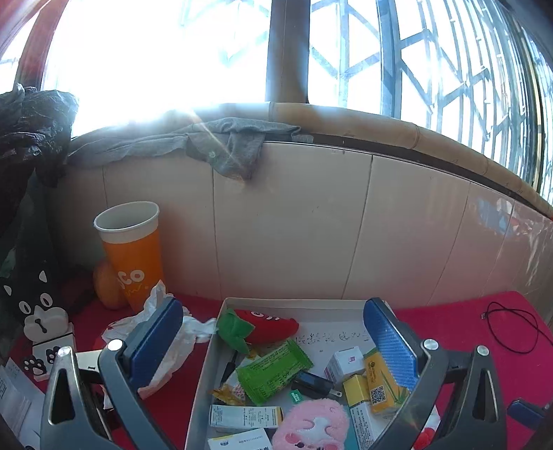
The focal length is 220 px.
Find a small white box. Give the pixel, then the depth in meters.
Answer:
[345, 362], 0.191 meters

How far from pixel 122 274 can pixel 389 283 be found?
39.1cm

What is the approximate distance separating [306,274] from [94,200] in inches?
14.88

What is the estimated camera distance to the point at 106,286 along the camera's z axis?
0.787 feet

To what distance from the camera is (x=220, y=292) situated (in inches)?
12.99

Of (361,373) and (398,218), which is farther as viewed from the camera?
(398,218)

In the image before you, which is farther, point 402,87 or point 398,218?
point 402,87

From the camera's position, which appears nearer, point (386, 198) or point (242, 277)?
point (386, 198)

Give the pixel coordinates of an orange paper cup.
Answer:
(131,250)

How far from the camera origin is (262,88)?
0.353 metres

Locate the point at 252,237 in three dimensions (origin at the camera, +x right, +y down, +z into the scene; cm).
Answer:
(-3.2, 1.7, 29.1)

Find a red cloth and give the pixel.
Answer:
(486, 334)

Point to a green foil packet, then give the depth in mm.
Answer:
(275, 373), 200 mm

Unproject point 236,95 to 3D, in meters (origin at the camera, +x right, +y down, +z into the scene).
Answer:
(-0.077, -0.258, 0.371)

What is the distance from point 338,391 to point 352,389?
0.025m

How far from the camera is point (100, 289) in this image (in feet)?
0.785

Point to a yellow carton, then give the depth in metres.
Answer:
(381, 387), 0.147 metres

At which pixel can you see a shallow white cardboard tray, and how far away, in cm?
[293, 303], 29.8 cm

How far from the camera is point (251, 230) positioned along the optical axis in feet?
0.940

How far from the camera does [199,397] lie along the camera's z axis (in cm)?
15.3

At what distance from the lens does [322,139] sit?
26.6cm

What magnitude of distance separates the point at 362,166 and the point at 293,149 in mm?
88

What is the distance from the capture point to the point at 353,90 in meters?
0.353
